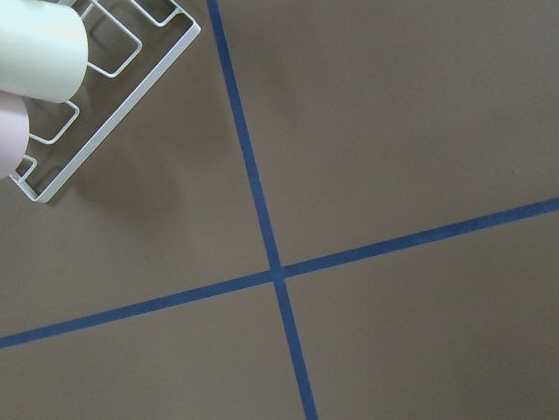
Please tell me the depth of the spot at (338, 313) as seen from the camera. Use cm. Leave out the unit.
38.0
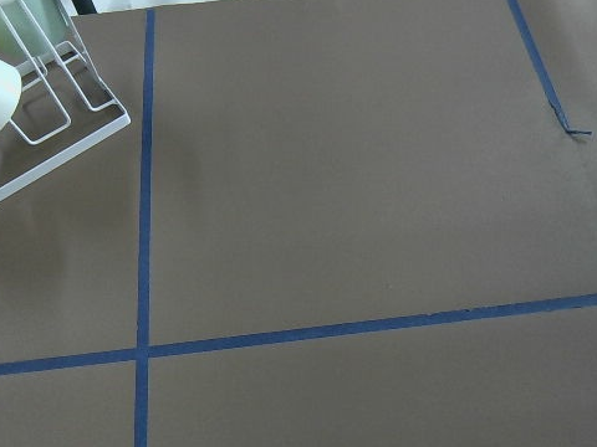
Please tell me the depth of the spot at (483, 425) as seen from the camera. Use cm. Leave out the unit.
42.8
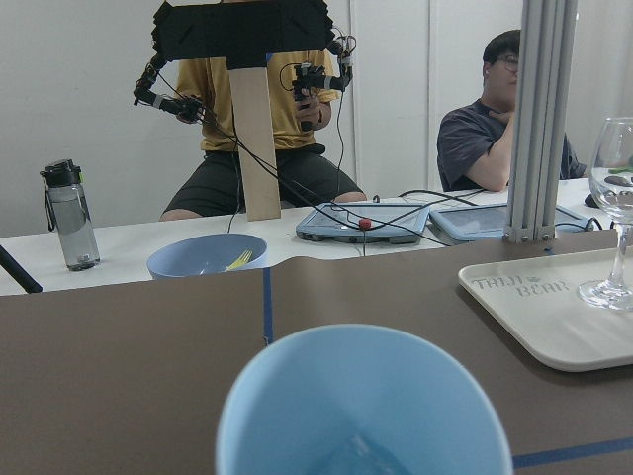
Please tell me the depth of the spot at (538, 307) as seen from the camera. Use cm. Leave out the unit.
50.6
